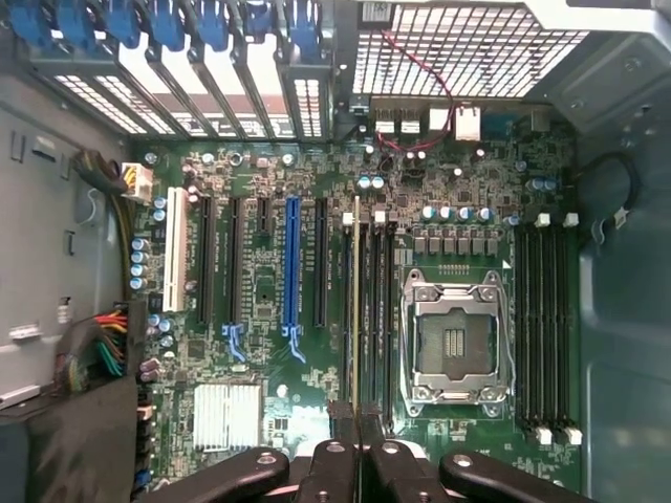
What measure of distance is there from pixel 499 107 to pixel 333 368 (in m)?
0.213

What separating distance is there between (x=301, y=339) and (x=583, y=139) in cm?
24.8

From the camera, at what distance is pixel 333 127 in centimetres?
28.2

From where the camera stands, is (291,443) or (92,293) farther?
(291,443)

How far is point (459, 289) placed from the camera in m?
0.292

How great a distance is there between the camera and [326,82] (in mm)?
210

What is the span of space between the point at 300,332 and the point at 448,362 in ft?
0.348

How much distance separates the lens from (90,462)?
21.6cm

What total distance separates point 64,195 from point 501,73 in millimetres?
261

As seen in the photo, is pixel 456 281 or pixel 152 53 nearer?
pixel 152 53

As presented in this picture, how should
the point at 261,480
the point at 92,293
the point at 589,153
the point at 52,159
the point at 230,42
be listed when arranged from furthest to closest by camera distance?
the point at 589,153, the point at 92,293, the point at 52,159, the point at 230,42, the point at 261,480

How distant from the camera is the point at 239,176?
0.301 metres

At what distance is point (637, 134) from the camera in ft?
0.786

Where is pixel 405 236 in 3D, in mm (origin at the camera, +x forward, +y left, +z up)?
(298, -51, 14)

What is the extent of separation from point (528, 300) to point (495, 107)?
0.450 feet

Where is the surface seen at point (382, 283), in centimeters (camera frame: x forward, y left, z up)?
(29.4, -3.4, -1.9)

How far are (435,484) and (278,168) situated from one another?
0.830 ft

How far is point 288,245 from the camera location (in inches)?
11.41

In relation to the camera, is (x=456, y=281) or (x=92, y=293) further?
(x=456, y=281)

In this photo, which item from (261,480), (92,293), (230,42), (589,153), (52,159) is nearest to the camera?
(261,480)

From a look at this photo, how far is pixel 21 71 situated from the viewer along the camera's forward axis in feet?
0.649

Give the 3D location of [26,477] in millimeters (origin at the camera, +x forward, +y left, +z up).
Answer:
(174, 131, -94)

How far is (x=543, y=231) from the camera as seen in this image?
0.961 feet
